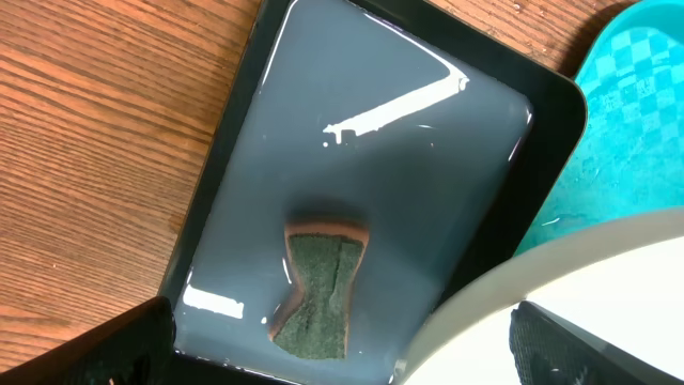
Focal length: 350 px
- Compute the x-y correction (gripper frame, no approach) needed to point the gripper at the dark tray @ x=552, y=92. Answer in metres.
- 0.124 metres right, 0.036 metres up.
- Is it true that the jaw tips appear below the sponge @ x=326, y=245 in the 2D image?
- Yes.
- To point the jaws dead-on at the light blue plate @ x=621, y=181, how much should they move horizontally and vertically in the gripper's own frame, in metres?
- 0.204 metres right, 0.031 metres down.
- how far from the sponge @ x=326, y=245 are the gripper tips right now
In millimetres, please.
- 113 millimetres.
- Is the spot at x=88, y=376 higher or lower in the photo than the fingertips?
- Lower.
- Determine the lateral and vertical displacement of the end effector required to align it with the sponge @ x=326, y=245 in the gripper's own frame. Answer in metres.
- 0.010 metres left, 0.047 metres down.
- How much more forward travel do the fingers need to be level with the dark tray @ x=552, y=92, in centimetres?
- 13.8 centimetres.
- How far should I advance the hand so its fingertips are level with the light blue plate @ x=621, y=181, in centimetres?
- 16.0 centimetres.
